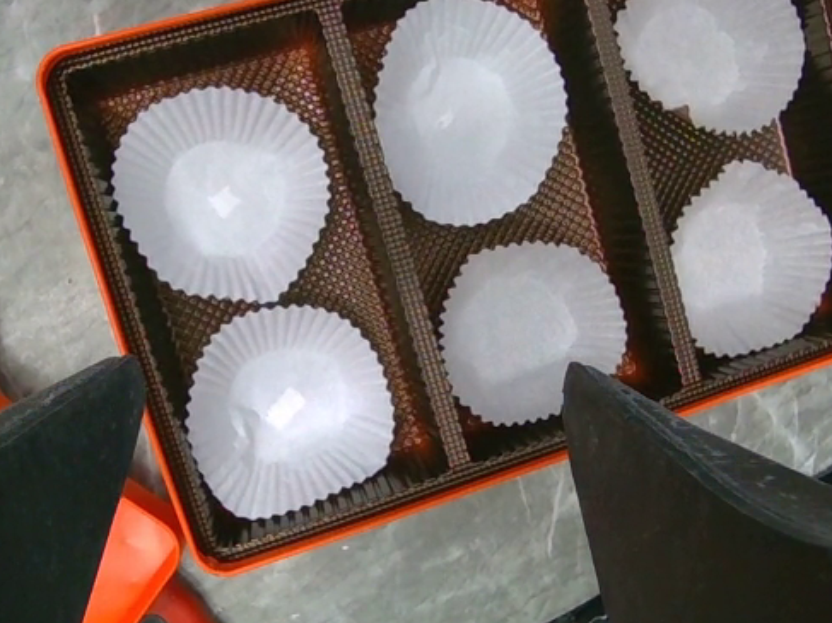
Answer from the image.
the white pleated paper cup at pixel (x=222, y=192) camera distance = 31.3 cm
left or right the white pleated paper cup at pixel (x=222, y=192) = left
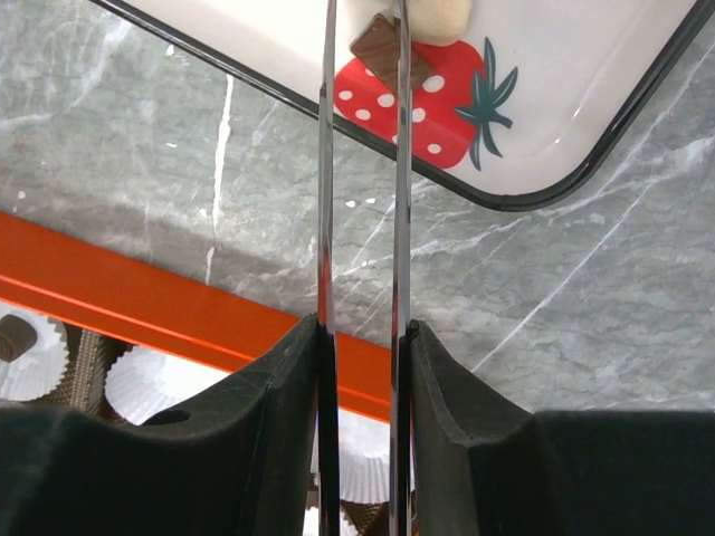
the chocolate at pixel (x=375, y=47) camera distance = 21.6 cm
